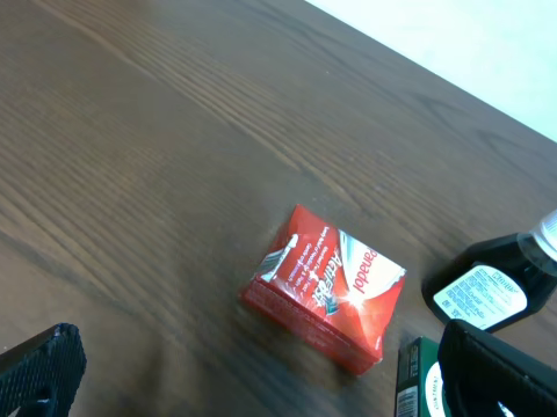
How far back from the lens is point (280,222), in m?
0.284 metres.
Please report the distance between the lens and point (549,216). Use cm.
21.6 centimetres.
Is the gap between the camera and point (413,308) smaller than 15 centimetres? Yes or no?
No.
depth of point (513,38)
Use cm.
50.2 centimetres.
